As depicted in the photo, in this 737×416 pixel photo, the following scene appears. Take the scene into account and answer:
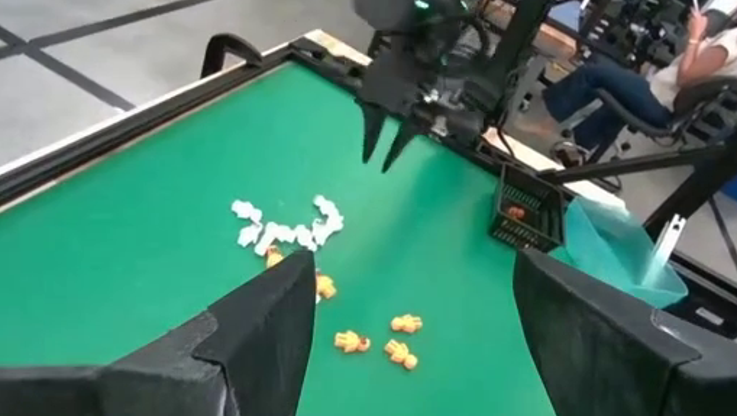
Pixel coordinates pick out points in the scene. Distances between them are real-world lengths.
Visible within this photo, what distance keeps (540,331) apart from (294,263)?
5.1cm

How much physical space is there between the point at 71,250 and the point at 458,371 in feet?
1.330

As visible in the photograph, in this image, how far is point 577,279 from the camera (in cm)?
8.8

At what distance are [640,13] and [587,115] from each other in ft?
1.987

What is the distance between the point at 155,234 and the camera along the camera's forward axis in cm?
49.8

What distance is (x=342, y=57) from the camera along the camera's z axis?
95.0 centimetres

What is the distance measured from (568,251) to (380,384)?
1.296 feet

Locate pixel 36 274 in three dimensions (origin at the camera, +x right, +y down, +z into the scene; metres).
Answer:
(-0.297, 0.059, 0.421)

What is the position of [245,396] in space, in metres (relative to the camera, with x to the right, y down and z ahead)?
(-0.017, 0.026, 0.065)

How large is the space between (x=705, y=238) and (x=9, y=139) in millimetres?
3558

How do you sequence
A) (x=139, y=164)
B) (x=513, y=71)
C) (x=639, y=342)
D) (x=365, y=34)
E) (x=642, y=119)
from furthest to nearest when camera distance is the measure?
1. (x=365, y=34)
2. (x=642, y=119)
3. (x=513, y=71)
4. (x=139, y=164)
5. (x=639, y=342)

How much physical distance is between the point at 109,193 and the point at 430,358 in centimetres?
39.2

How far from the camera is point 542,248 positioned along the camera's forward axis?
0.668m

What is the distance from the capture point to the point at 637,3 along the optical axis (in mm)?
2339

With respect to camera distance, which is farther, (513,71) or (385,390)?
(513,71)

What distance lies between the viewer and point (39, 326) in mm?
391

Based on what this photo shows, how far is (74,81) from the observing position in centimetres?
183.4

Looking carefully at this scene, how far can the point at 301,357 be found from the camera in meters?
0.094

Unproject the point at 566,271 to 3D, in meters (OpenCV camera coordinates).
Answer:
(0.039, 0.012, 0.091)

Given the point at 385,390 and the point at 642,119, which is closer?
the point at 385,390

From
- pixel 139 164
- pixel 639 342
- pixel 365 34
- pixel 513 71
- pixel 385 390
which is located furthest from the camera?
pixel 365 34

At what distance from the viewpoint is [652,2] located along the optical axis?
2390 mm

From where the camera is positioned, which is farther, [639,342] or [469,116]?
[469,116]
